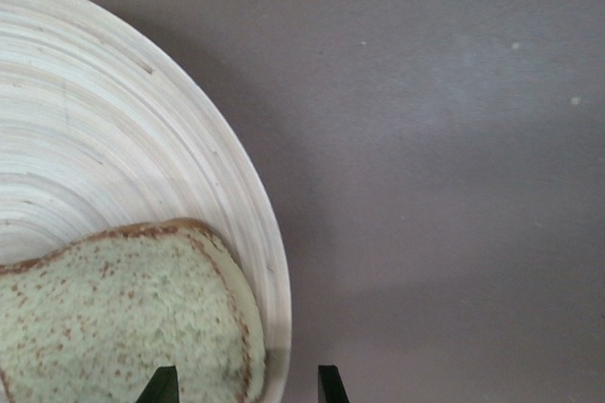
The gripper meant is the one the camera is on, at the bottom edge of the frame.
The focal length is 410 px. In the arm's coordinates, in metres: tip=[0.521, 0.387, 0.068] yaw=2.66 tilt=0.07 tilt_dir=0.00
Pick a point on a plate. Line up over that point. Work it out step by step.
Plate: at (75, 132)
Where the gripper would land: (253, 358)
Error right in the image ≈ -0.087 m
Error up in the image ≈ 0.106 m
Image right, in the arm's axes = (cos(yaw), sin(yaw)) = (cos(2.66), sin(2.66)) = (-0.886, 0.463)
Image up, in the arm's axes = (-sin(yaw), cos(yaw)) = (-0.463, -0.886)
Move = error right · image right + error up · image up = -0.087 · (-0.886, 0.463) + 0.106 · (-0.463, -0.886) = (0.028, -0.134) m
New position = tip + move = (0.521, 0.387) + (0.028, -0.134) = (0.549, 0.253) m
Distance to move = √(0.028² + (-0.134)²) = 0.137 m
Lined up before the move (within 0.02 m)? 0.137 ≥ 0.02, so no
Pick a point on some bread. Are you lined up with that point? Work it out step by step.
Bread: at (79, 322)
Where the gripper would land: (253, 358)
Error right in the image ≈ -0.084 m
Error up in the image ≈ 0.016 m
Image right, in the arm's axes = (cos(yaw), sin(yaw)) = (cos(2.66), sin(2.66)) = (-0.886, 0.463)
Image up, in the arm's axes = (-sin(yaw), cos(yaw)) = (-0.463, -0.886)
Move = error right · image right + error up · image up = -0.084 · (-0.886, 0.463) + 0.016 · (-0.463, -0.886) = (0.067, -0.053) m
New position = tip + move = (0.521, 0.387) + (0.067, -0.053) = (0.588, 0.334) m
Distance to move = √(0.067² + (-0.053)²) = 0.085 m
Lined up (within 0.02 m)? 0.085 ≥ 0.02, so no
